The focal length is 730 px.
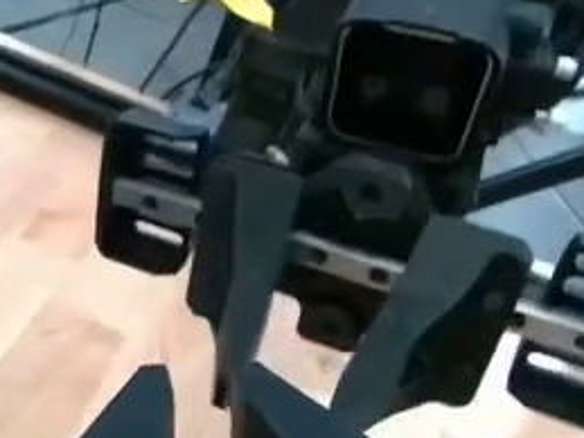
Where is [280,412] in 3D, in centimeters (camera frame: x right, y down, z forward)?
(-0.2, 2.3, 8.8)

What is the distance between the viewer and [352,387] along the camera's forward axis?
0.597ft

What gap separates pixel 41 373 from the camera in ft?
1.074

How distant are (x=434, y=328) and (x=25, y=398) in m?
0.191

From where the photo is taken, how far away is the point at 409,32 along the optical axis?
0.229m

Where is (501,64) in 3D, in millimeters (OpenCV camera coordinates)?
(58, -44, 231)

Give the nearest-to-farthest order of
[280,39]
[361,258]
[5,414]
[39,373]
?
[361,258] < [5,414] < [39,373] < [280,39]

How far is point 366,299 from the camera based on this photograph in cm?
25.8

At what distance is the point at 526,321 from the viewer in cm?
24.6

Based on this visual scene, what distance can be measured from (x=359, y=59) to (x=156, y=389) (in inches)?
6.54

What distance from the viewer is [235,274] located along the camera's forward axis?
0.660ft

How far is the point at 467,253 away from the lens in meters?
0.218

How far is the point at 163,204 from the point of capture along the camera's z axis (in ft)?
0.849

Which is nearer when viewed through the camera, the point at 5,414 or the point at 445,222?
the point at 445,222

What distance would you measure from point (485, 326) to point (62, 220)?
1.056 ft

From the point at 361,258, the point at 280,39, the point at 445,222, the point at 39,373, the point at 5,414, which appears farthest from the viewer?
the point at 280,39

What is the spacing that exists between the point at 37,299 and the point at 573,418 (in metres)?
0.261

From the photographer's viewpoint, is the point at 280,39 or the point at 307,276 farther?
the point at 280,39

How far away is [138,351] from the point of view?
1.247 ft

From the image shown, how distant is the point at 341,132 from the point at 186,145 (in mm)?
53

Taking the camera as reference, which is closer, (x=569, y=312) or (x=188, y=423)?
(x=569, y=312)

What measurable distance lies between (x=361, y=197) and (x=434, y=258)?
0.040 meters

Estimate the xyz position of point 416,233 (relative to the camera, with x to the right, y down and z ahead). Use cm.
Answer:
(3.7, 0.5, 24.5)
